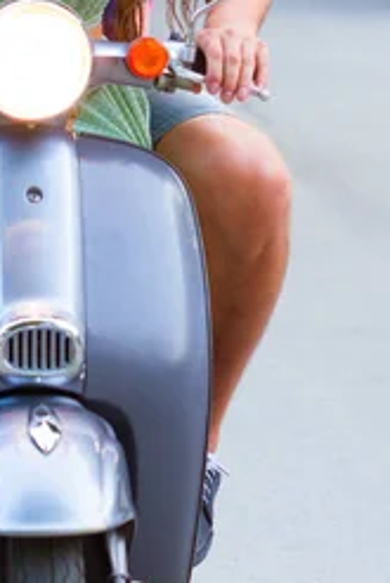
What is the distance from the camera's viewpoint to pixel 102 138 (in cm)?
607

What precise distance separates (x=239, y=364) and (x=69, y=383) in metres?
0.77

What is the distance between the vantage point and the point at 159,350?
5.86m

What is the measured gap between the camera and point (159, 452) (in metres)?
5.86

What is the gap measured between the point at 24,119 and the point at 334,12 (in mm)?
13412

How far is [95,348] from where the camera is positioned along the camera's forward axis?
5797 mm

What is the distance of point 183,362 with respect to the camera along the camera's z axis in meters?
5.88

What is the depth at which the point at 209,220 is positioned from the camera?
6.30 meters

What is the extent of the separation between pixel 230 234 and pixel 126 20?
14.9 inches

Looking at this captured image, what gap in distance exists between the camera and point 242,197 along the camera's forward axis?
6.26m

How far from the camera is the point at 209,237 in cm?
630

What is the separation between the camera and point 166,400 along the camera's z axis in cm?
586

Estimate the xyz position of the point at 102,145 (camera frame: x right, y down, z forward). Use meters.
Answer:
(-0.12, -0.20, 6.03)

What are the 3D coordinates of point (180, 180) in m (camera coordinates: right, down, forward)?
(-0.02, -0.15, 6.05)

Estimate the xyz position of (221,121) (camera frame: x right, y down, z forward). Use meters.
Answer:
(0.04, -0.24, 6.33)
